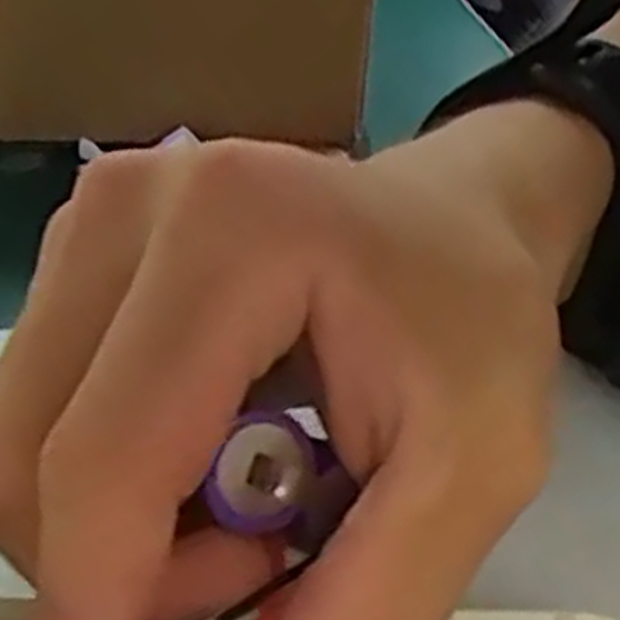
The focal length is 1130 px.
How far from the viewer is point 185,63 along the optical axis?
382 millimetres

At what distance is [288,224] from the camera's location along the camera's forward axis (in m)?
0.143

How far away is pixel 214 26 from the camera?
37.2 cm

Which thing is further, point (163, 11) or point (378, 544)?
point (163, 11)

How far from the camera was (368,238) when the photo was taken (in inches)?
5.90

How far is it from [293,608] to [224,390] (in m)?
0.032

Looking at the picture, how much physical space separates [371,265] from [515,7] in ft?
3.971

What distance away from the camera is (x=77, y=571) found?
13.0 cm

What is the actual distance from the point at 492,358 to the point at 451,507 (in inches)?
0.96

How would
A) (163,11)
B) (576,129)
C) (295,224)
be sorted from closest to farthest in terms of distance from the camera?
(295,224), (576,129), (163,11)

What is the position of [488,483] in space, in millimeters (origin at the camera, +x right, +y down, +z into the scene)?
(24, 24, 155)

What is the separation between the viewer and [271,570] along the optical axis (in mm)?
159

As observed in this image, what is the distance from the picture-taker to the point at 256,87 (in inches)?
15.64

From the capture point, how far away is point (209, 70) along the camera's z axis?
386mm

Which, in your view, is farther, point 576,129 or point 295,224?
point 576,129

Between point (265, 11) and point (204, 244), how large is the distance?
24.7 cm

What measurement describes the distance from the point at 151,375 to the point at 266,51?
0.268 meters

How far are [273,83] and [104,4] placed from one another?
0.067m

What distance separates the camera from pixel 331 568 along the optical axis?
14.9cm

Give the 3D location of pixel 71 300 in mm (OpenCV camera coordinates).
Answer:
(-32, -1, 150)

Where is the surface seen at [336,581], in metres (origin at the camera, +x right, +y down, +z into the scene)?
(0.003, 0.035, 0.147)

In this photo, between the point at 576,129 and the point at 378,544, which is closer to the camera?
the point at 378,544

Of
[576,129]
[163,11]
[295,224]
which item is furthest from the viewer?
[163,11]
